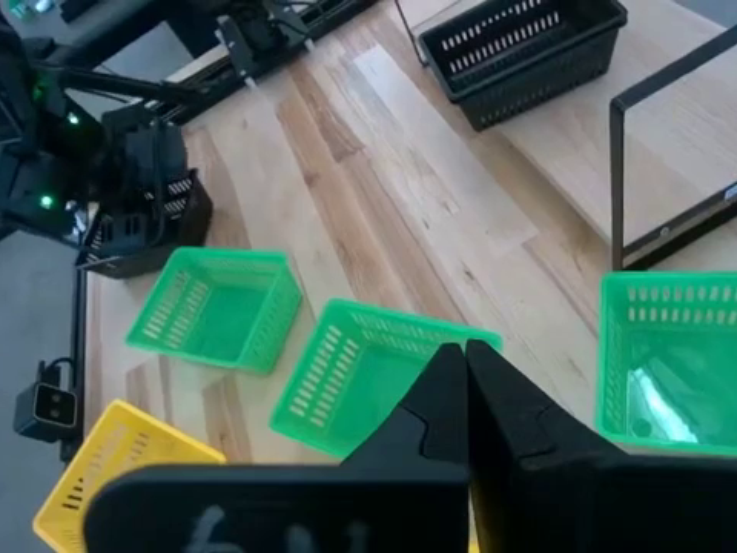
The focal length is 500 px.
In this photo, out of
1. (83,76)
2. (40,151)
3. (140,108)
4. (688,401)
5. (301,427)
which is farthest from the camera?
(83,76)

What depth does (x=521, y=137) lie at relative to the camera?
1.465 ft

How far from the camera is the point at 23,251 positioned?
2.84 meters

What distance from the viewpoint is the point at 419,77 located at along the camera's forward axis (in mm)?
621

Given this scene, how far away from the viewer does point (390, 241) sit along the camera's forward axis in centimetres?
49.6

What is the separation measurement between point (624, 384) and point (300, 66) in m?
0.64

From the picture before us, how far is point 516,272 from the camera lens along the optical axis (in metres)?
0.42

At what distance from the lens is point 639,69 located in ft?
1.42

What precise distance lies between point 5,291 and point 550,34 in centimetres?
302.4

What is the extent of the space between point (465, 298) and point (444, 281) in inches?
1.14

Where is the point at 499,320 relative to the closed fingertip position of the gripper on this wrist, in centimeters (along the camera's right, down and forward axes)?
(8.8, 1.7, 29.4)

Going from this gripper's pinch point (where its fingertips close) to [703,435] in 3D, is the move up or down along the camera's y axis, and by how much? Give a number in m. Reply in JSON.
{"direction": "down", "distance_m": 0.083}

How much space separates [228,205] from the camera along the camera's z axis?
25.27 inches

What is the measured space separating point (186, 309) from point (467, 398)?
1.656 ft

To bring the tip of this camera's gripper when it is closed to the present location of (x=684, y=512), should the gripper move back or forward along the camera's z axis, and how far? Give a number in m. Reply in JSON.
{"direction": "back", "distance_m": 0.075}

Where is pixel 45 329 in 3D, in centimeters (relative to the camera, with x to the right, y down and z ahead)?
(-144.8, 23.9, 234.9)

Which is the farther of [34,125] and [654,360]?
[34,125]

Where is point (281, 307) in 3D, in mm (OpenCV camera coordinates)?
(-79, 29, 466)

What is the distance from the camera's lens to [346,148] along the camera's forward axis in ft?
1.99

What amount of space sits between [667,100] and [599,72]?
6.8 cm

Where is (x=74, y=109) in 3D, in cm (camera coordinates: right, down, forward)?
(-27.4, -15.6, 48.8)

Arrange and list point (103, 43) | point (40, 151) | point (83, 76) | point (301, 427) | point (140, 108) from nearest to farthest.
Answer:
point (301, 427), point (40, 151), point (140, 108), point (83, 76), point (103, 43)

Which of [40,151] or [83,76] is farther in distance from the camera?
[83,76]

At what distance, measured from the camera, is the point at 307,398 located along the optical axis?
0.40 m

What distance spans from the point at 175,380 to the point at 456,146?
37.8 centimetres

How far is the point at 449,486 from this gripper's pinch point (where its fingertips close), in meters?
0.07

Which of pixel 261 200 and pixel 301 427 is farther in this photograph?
pixel 261 200
